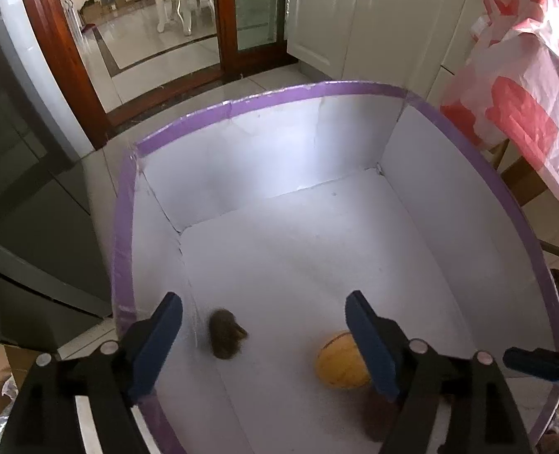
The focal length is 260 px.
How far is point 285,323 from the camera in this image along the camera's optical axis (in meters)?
0.202

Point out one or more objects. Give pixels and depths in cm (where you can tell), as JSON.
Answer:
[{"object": "white box", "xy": [349, 132], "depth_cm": 22.5}, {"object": "small brown fruit", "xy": [227, 339], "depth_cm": 18.6}, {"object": "red-and-white plastic sheet", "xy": [531, 70]}, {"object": "yellow round fruit", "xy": [338, 366], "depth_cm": 15.4}]

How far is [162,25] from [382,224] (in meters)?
2.610

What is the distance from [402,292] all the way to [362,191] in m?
0.117

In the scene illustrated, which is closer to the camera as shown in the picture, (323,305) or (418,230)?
(323,305)

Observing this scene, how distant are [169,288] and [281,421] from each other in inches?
5.44

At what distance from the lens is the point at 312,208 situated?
0.841 feet

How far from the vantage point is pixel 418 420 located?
0.041 metres

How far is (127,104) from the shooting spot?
1.067 metres

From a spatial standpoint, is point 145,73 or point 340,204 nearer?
point 340,204

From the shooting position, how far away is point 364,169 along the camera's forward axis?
0.282 meters

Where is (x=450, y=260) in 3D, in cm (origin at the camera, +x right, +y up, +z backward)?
(17.5, -3.4, -21.6)

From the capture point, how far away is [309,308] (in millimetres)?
209

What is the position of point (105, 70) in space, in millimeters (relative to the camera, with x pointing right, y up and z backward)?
(-1290, 1198, -1322)

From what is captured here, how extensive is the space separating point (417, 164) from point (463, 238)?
0.285 feet

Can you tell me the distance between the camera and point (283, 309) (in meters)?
0.207

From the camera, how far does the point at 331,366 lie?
0.157m
